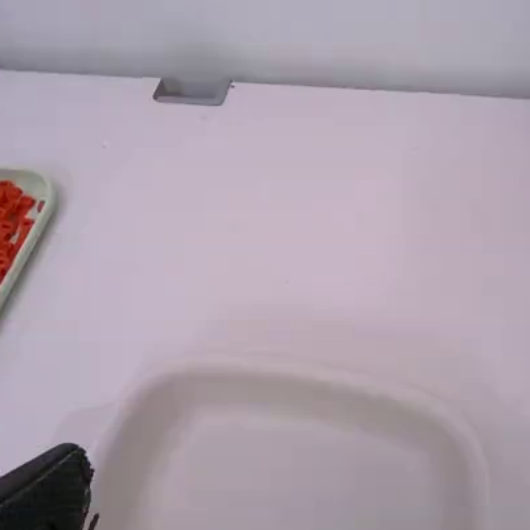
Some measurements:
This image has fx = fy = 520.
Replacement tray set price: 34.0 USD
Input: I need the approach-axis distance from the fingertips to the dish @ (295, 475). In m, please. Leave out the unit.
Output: 0.133
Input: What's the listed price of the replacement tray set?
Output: 34.0 USD
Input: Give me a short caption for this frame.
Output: Wrist view of a pale tabletop
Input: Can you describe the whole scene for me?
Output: A pale work surface fills most of the view, with an empty white tray at the bottom and part of another tray holding small red pieces at the left edge. A grey metal bracket or notch sits at the back edge of the surface. Something black, likely a gripper finger, pokes in at the bottom left.
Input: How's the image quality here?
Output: It's evenly lit but a bit soft, with low contrast across the pale areas.
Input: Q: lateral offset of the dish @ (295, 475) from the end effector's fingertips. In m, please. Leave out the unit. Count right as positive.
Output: -0.022
